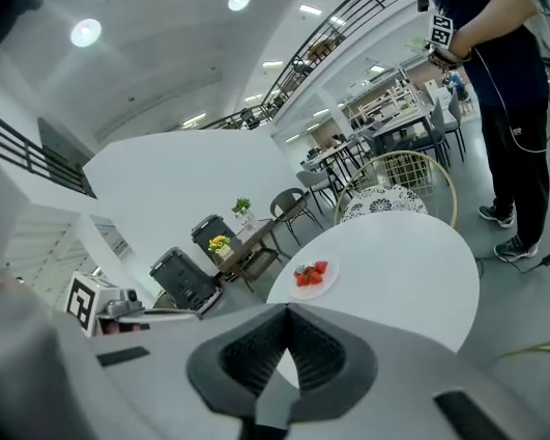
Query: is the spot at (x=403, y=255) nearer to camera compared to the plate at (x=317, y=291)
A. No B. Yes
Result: B
